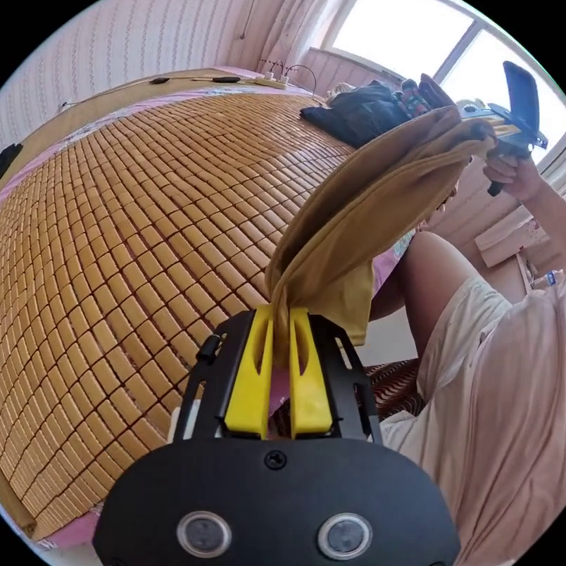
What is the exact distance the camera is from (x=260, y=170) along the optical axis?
345 mm

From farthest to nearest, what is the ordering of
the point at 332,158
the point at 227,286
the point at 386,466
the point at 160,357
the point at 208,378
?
the point at 332,158 > the point at 227,286 > the point at 160,357 > the point at 208,378 > the point at 386,466

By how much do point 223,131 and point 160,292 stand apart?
0.432 metres

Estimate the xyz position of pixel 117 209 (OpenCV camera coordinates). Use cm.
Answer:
(-25.2, -12.1, 23.3)

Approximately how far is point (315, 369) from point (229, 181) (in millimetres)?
332

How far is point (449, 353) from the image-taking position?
230mm

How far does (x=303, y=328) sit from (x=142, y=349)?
6.97 inches

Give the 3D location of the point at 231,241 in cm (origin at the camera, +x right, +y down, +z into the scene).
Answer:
(-6.8, -5.6, 25.5)

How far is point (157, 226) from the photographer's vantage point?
23.5cm

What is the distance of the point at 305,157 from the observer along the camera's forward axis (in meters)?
0.418

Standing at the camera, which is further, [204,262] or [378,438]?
[204,262]

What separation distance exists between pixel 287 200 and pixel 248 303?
0.649 ft

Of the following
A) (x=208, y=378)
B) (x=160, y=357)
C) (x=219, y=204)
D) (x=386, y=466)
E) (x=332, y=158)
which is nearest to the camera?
(x=386, y=466)

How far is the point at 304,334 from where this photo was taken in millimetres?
95

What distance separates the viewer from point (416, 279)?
15.08 inches

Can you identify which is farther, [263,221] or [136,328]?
[263,221]

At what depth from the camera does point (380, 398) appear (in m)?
0.291

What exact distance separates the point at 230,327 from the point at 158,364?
5.34 inches

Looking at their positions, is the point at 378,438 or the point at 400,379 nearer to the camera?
the point at 378,438

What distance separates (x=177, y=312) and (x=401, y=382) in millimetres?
404

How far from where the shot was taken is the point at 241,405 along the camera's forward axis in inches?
2.39

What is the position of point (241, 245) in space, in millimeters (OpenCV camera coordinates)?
(-55, -50, 255)

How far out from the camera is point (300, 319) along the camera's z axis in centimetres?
10.6
